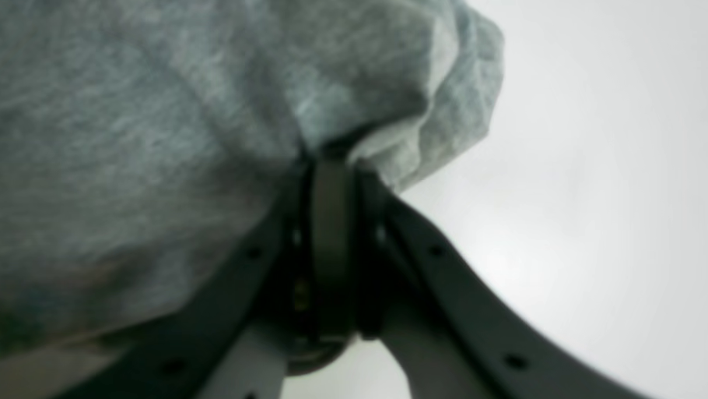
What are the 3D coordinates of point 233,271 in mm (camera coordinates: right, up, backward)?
(-23, -14, -80)

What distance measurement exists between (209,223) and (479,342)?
0.308ft

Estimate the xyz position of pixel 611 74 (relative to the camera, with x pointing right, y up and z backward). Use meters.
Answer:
(0.127, 0.061, -0.214)

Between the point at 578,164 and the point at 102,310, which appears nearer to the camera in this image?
the point at 102,310

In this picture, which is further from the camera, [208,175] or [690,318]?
[690,318]

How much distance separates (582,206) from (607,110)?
0.160ft

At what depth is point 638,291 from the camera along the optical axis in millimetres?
219

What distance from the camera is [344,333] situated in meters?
0.10

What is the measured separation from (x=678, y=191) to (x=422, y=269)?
0.21m

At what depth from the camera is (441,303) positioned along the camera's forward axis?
71 millimetres

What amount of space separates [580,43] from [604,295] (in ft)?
0.41

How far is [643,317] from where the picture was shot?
0.22 m

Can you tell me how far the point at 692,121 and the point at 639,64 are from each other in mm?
41

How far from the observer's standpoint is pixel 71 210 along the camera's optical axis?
124mm

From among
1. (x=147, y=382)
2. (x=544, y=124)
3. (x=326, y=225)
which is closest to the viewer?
(x=147, y=382)

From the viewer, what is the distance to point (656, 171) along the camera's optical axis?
217mm

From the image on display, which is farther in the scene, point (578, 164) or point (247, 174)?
point (578, 164)

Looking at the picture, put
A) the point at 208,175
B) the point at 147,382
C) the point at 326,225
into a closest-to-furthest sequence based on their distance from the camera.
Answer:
1. the point at 147,382
2. the point at 326,225
3. the point at 208,175

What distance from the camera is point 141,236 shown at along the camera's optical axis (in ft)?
0.42

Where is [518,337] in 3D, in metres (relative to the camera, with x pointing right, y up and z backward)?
(0.024, -0.021, -0.064)

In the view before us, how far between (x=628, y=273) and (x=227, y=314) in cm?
21.9

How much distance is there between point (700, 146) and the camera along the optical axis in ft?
0.72

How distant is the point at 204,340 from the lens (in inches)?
2.48
